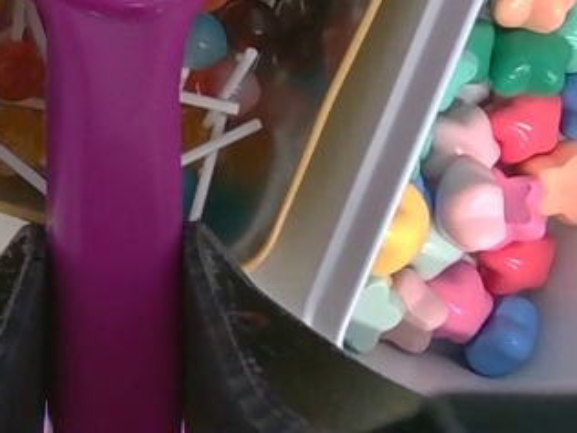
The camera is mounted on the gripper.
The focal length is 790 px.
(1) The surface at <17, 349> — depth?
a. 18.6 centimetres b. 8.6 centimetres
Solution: b
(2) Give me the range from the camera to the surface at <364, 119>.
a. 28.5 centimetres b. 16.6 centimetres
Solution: b
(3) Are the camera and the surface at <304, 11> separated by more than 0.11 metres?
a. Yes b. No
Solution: a
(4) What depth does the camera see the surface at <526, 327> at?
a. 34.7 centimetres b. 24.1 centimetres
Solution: b
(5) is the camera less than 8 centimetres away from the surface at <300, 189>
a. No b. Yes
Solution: a
